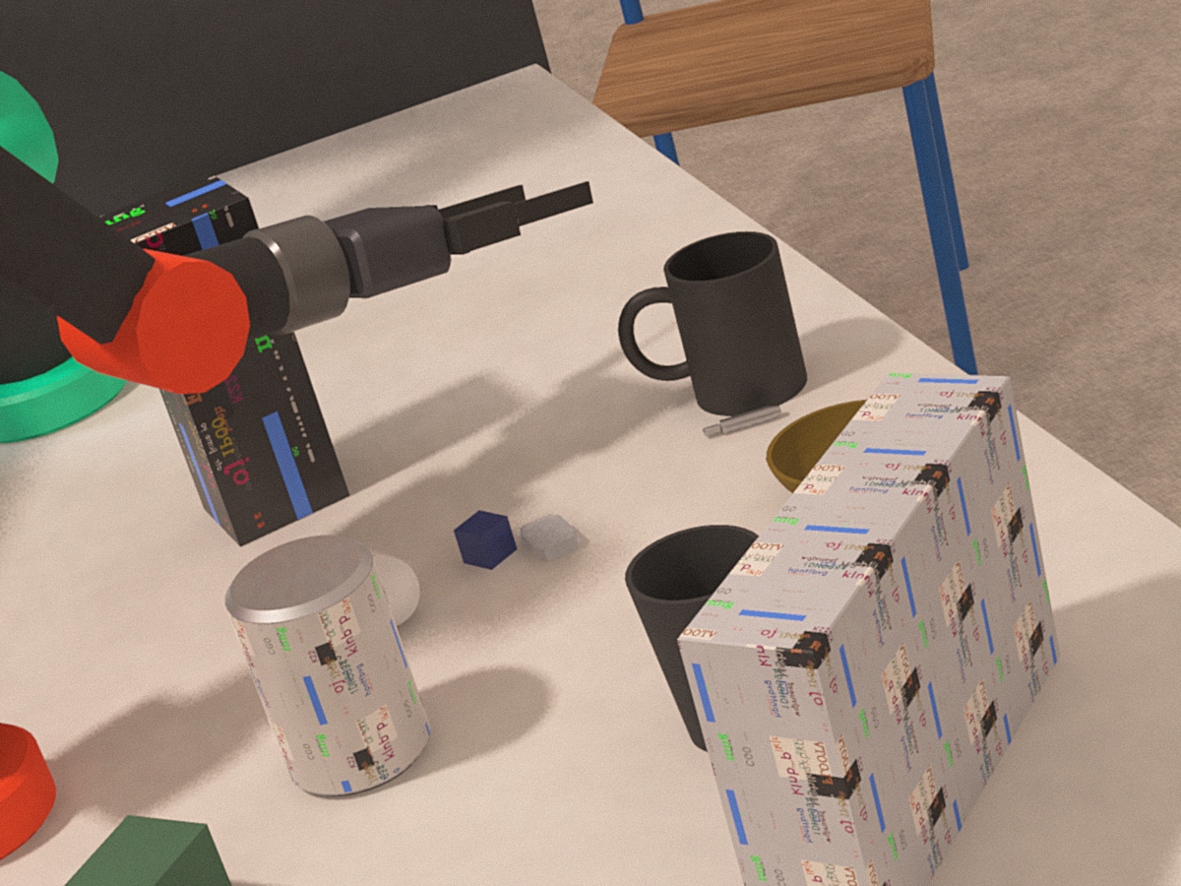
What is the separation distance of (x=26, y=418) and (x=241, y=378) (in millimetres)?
313

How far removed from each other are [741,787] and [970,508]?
6.38 inches

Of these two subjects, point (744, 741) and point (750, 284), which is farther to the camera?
point (750, 284)

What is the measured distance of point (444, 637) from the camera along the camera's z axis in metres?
1.20

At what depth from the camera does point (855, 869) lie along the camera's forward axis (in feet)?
2.89

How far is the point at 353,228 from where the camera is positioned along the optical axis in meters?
1.24

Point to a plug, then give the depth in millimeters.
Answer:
[743, 420], 1324 millimeters

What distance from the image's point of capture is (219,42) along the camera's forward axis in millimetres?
1958

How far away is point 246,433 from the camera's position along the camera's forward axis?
4.370ft

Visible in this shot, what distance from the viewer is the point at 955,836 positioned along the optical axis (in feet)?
3.12

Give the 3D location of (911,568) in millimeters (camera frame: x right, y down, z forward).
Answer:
(130, 51, 902)

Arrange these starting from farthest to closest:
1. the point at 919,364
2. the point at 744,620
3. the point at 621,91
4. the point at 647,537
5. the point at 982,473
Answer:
the point at 621,91 → the point at 919,364 → the point at 647,537 → the point at 982,473 → the point at 744,620

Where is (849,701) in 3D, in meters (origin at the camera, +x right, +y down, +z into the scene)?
(0.100, 0.099, 0.859)

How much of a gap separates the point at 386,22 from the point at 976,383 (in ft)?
3.71

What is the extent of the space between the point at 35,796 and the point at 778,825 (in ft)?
1.41

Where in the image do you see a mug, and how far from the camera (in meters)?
(726, 324), 1.316 meters

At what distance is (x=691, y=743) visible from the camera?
106.1cm

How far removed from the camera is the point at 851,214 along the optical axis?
11.583ft

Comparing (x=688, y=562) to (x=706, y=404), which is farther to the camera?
(x=706, y=404)
